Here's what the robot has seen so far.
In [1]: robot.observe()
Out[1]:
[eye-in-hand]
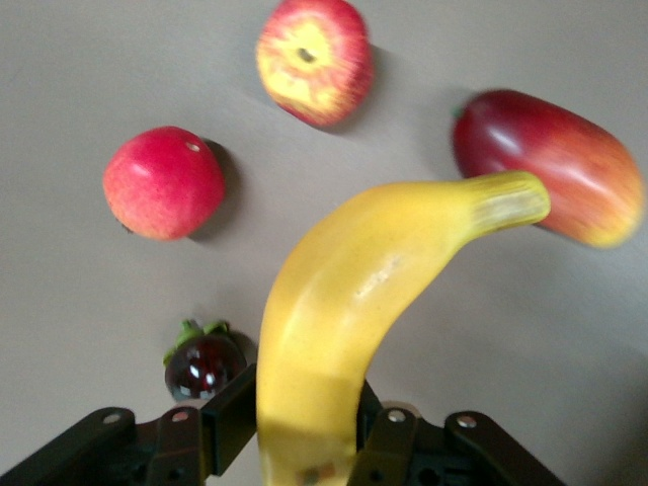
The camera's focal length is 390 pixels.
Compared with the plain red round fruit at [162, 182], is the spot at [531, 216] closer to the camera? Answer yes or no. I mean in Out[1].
Yes.
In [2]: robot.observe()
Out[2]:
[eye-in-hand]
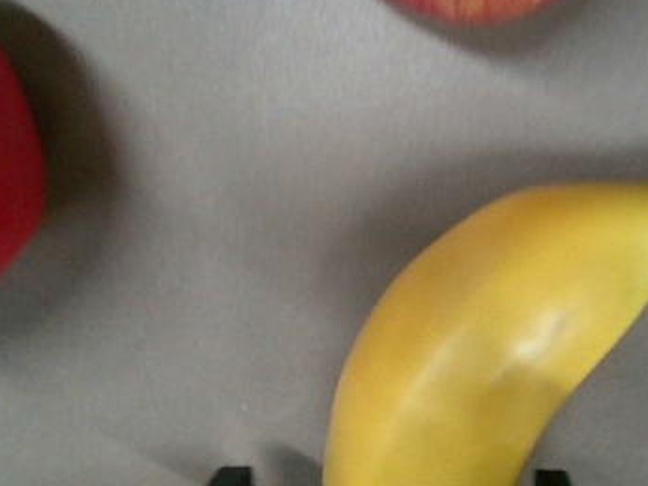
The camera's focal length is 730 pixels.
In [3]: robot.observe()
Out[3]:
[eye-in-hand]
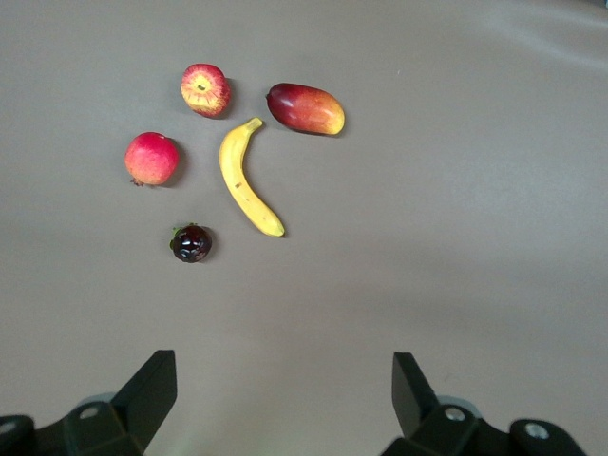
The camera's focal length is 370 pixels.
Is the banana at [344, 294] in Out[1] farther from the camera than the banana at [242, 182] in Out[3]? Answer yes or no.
No.
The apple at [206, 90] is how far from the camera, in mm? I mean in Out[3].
Roughly 528 mm.
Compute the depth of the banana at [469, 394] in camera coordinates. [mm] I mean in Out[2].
Roughly 117 mm.
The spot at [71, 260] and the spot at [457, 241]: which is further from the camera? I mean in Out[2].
The spot at [71, 260].
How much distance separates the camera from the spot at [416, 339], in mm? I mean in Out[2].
Roughly 121 mm.
